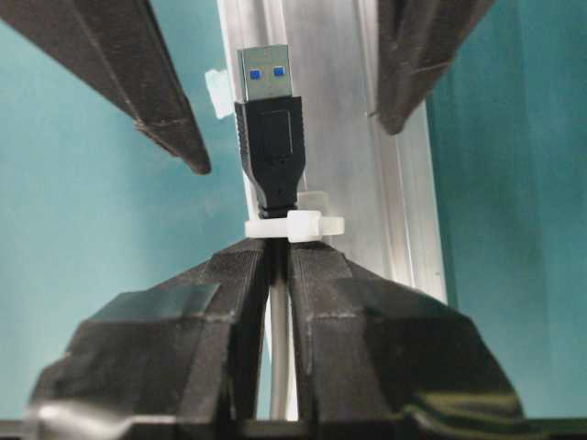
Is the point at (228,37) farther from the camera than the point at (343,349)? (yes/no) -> yes
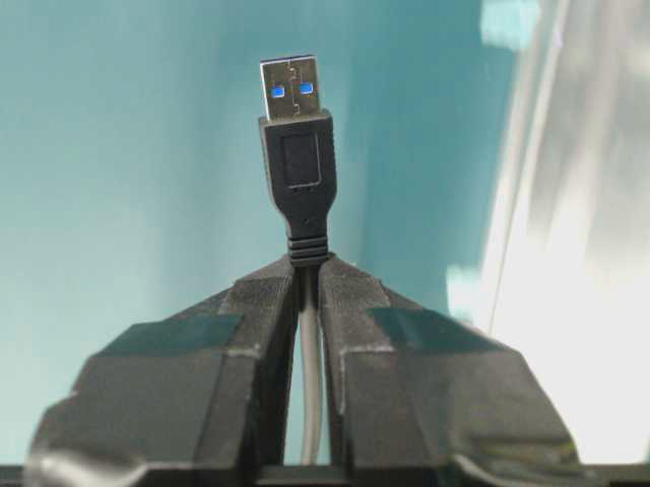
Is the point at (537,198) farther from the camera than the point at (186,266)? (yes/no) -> no
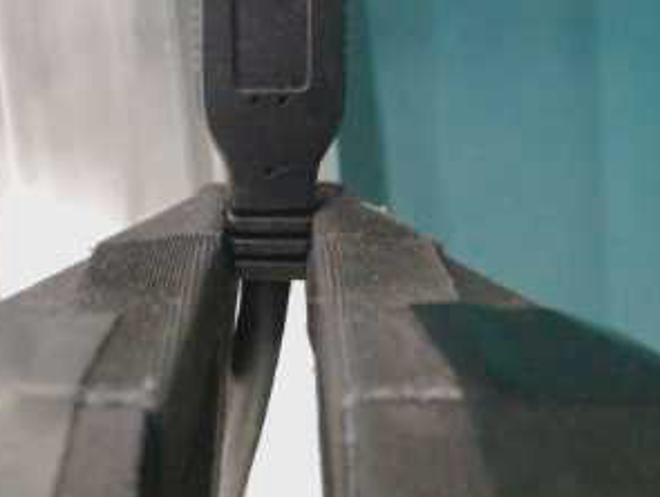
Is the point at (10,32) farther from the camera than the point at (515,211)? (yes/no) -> no
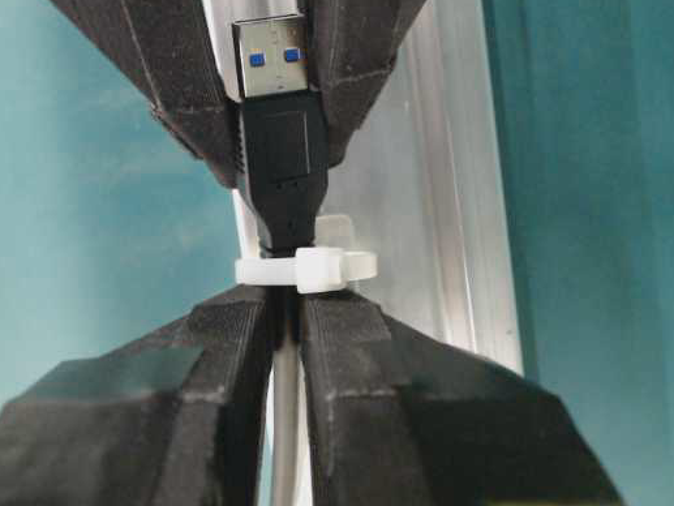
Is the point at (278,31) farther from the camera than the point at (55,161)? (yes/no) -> no
